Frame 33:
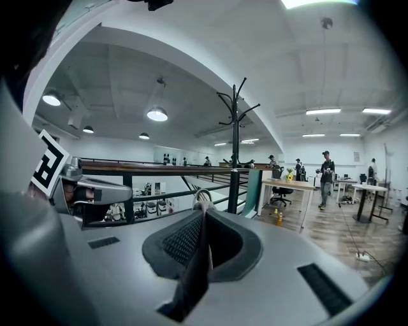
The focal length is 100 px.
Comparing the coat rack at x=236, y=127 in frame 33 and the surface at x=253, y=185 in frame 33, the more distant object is the surface at x=253, y=185 in frame 33.
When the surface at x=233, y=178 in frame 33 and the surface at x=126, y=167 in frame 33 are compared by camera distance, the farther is the surface at x=233, y=178 in frame 33.
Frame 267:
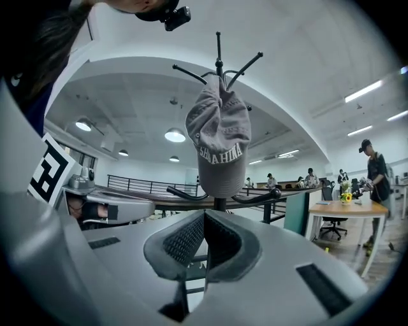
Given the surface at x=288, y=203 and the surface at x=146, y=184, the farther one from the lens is the surface at x=146, y=184.
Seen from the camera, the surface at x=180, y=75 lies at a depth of 81 centimeters.
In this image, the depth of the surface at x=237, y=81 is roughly 84 centimeters.
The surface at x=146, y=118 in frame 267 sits 322 centimeters from the camera.
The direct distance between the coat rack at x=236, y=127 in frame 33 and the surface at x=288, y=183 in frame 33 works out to 158 centimeters.
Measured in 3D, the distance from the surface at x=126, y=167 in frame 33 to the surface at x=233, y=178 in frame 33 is 74 centimeters.
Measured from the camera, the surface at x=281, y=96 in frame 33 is 235 centimeters away.
